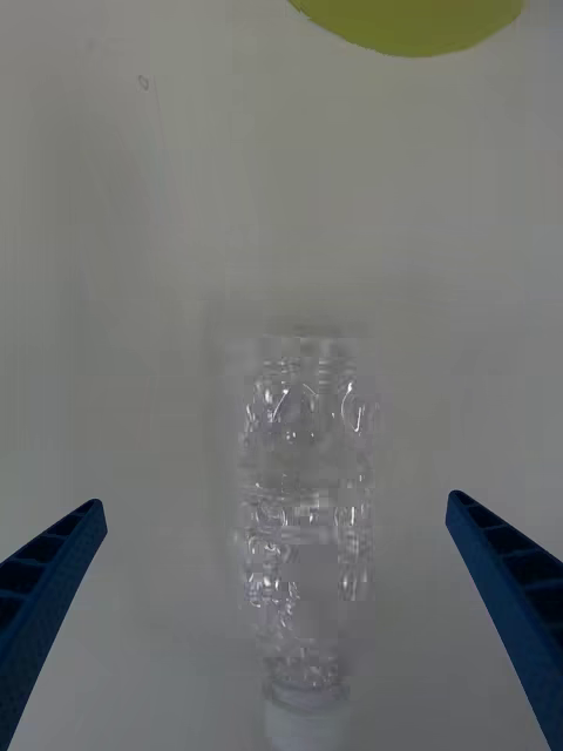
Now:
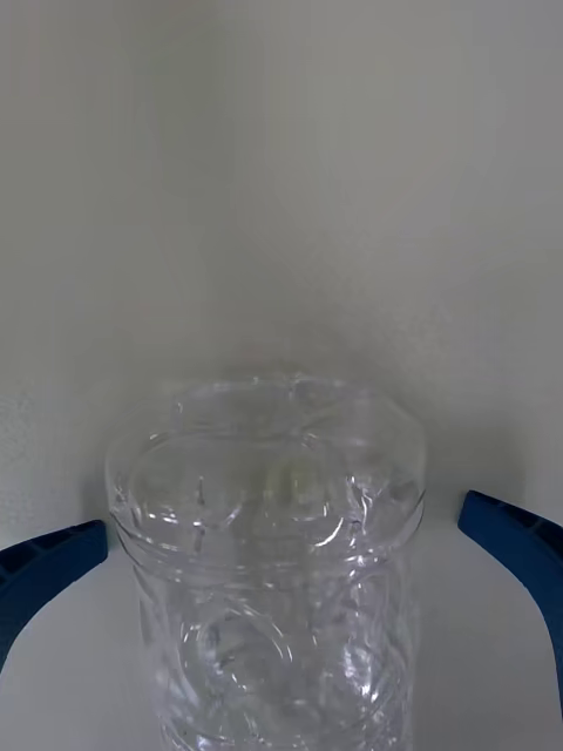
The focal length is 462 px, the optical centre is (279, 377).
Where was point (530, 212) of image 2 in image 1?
[420, 261]
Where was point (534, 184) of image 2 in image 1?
[421, 248]
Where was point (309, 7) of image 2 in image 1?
[312, 158]
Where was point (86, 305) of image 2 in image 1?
[184, 287]
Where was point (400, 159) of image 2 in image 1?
[356, 229]
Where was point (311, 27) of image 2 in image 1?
[313, 166]
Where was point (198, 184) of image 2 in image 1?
[253, 231]
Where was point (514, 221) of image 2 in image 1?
[412, 264]
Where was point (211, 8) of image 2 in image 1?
[266, 152]
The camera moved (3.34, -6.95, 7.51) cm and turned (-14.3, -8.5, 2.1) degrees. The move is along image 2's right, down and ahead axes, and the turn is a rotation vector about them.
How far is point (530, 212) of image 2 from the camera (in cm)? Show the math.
Same point in image 1: (420, 261)
Lens distortion: small
Without the rotation = (420, 261) rotated by (14.3, 8.5, -2.1) degrees = (512, 107)
Shift in y = 107 - 212 = -105 px
Pixels from centre = 107 - 377 = -270 px
Depth = (focal length * move down - pixels from centre * move ahead) / shift = (462 * (-6.95) - (-270) * 7.51) / (-105) = (-3210.9 - (-2027.7)) / (-105) = -1183.2 / (-105) = 11.3 cm
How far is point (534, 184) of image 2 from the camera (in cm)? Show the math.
Same point in image 1: (421, 248)
Lens distortion: small
Without the rotation = (421, 248) rotated by (14.3, 8.5, -2.1) degrees = (515, 90)
Shift in y = 90 - 184 = -94 px
Pixels from centre = 90 - 377 = -287 px
Depth = (focal length * move down - pixels from centre * move ahead) / shift = (462 * (-6.95) - (-287) * 7.51) / (-94) = (-3210.9 - (-2155.37)) / (-94) = -1055.53 / (-94) = 11.2 cm
